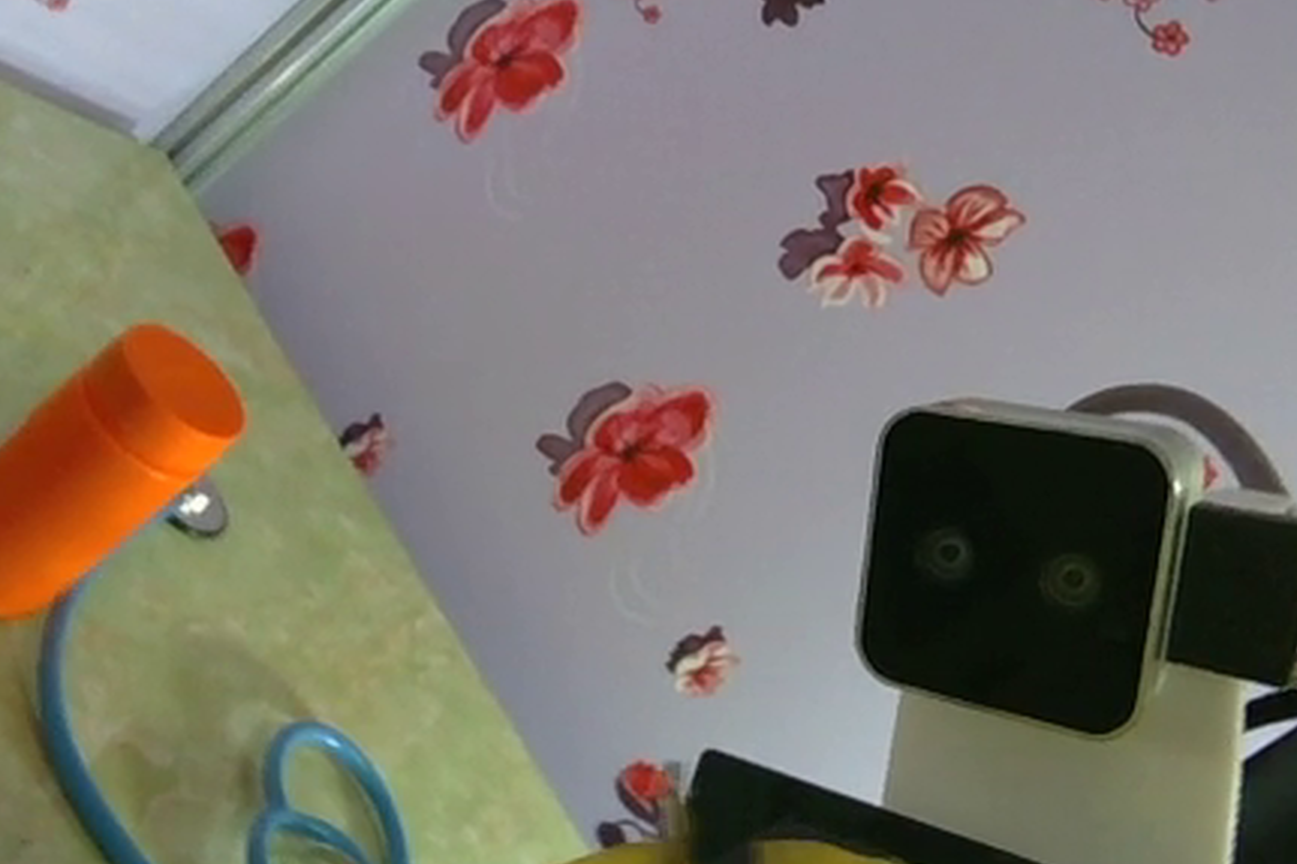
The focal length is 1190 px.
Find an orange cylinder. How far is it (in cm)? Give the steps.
Position in the image: (139, 425)
Endpoints: (26, 421), (128, 535)
Size in the image = √((128 - 26)² + (535 - 421)²) = 153 px
Actual size ≈ 5.0 cm
Depth = focal length · actual size / size in the image = 1190 · 5.0 / 153 = 38.9 cm
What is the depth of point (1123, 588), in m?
0.158
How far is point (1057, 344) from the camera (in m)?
0.692
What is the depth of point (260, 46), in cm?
80.0
